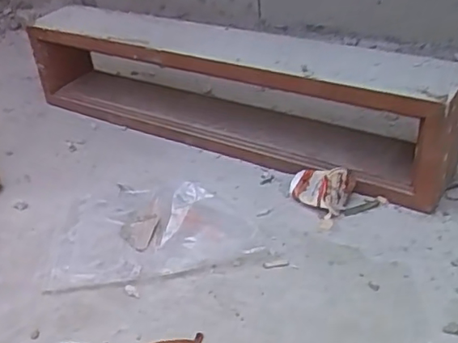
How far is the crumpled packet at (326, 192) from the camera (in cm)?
87.2
